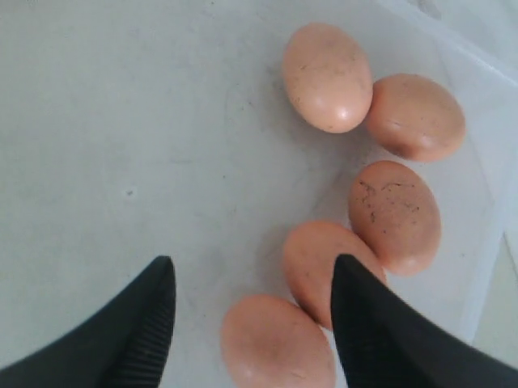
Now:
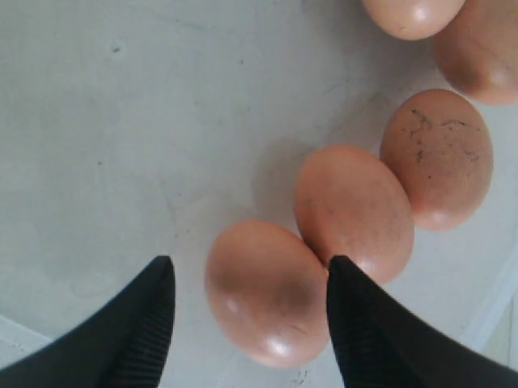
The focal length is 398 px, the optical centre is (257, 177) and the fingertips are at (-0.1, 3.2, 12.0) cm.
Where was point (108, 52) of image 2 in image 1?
[124, 196]
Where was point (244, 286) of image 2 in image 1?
[251, 347]
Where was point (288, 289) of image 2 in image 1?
[289, 345]
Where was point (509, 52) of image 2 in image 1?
[420, 122]
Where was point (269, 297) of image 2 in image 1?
[274, 353]
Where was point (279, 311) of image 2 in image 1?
[282, 363]
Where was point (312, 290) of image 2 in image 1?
[308, 343]
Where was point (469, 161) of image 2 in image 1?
[410, 212]
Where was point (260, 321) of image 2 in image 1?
[267, 373]
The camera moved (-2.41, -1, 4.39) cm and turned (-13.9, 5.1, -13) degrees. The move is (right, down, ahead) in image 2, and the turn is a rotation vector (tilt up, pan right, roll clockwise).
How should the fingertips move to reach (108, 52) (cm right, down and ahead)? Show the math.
Match in image 1: (124, 196)
Lens distortion: small, but the point shifts too little to triangulate reliably
Depth ≈ 14.1 cm
Right of the camera = (x − centre x) × depth / focal length = (108 − 257) × 14.1 / 398 = -5.3 cm
Down from the camera = (y − centre y) × depth / focal length = (52 − 177) × 14.1 / 398 = -4.4 cm
Offset = (right, down, depth) − fingertips = (-5.3, -4.4, 14.1) − (-0.1, 3.2, 12.0) = (-5.2, -7.6, 2.1) cm
Between the fingers? no
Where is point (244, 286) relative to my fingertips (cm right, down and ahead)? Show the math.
Match in image 1: (251, 347)
Lens distortion: small
Corrected for the turn = (251, 347) rotated by (13.9, -5.1, 13) degrees = (192, 234)
Parallax in x = 192 − 244 = -52 px
Pixels from centre = 192 − 257 = -65 px
Depth = (focal length × move right − pixels from centre × move ahead) / parallax = (398 × (-2.41) − (-65) × 4.39) / (-52) = (-959.18 − (-285.35)) / (-52) = -673.83 / (-52) = 13.0 cm
Right of the camera = (x − centre x) × depth / focal length = (244 − 257) × 13.0 / 398 = -0.4 cm
Down from the camera = (y − centre y) × depth / focal length = (286 − 177) × 13.0 / 398 = 3.6 cm
Offset = (right, down, depth) − fingertips = (-0.4, 3.6, 13.0) − (-0.1, 3.2, 12.0) = (-0.3, 0.4, 1.0) cm
Between the fingers? maybe
